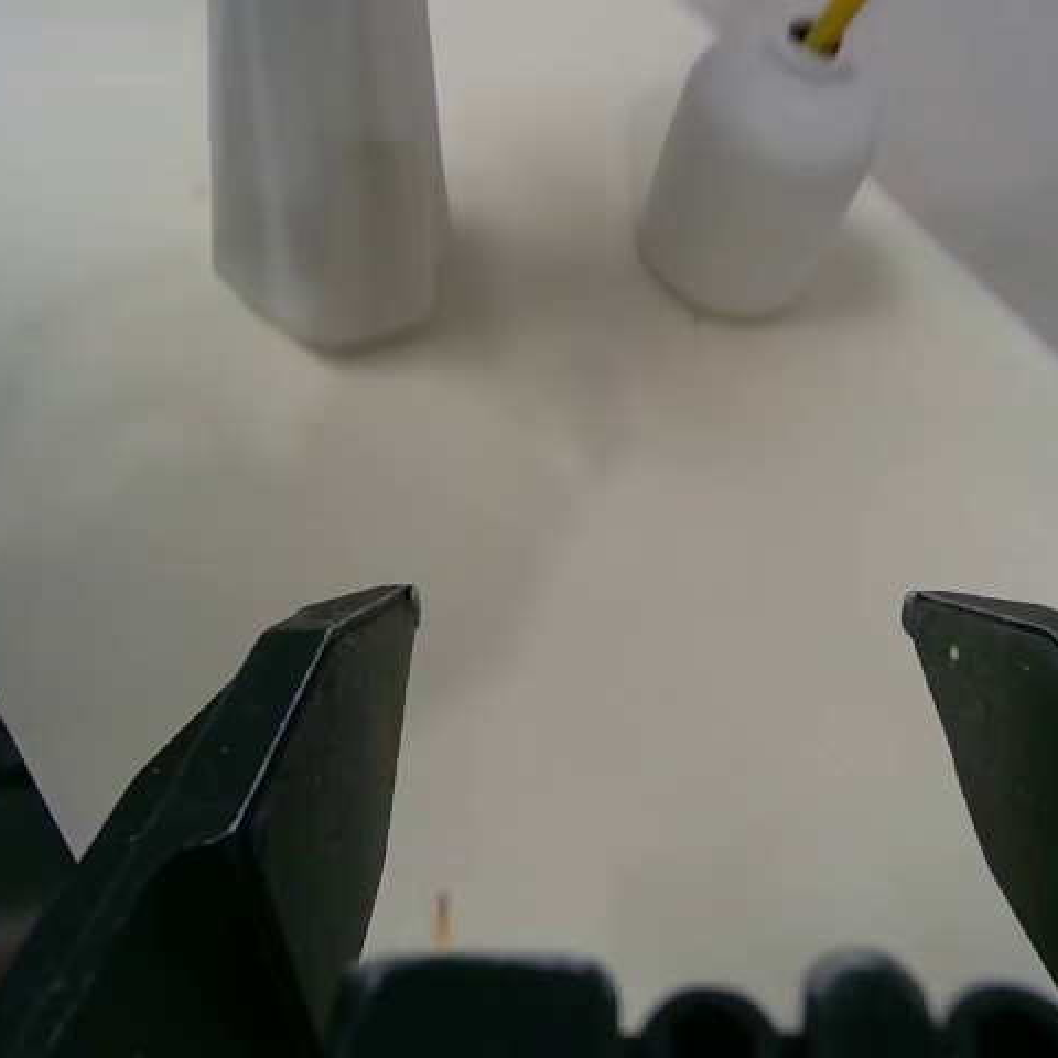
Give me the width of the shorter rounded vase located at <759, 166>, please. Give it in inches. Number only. 2.8
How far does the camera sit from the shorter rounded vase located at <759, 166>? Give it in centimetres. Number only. 29.5
